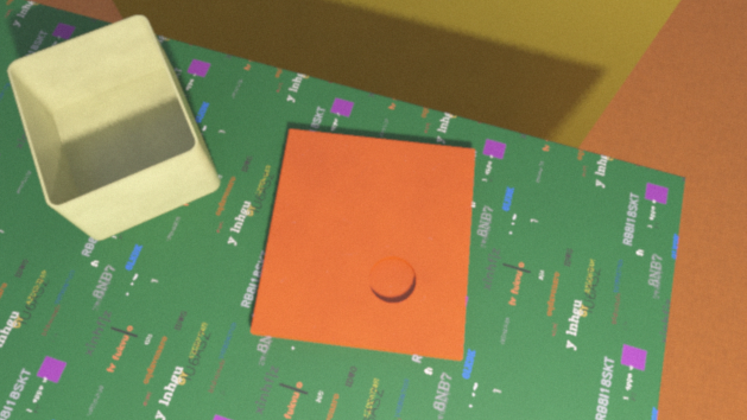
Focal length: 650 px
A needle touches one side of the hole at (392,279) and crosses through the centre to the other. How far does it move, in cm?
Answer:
Roughly 4.6 cm.
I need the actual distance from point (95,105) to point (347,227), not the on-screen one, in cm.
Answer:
Roughly 32.0 cm.
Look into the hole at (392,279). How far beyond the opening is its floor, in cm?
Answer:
Roughly 1.0 cm.
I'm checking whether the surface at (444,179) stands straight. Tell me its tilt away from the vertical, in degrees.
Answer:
Roughly 90 deg.
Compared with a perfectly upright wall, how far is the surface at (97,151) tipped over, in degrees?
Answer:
Roughly 90 deg.
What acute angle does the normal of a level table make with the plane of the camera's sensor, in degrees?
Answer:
Roughly 70 deg.
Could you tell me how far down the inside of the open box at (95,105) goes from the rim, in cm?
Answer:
Roughly 9.5 cm.
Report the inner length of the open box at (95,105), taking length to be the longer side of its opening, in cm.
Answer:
Roughly 16.6 cm.
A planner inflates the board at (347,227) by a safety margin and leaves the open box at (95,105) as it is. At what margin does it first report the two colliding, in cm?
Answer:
Roughly 6.5 cm.
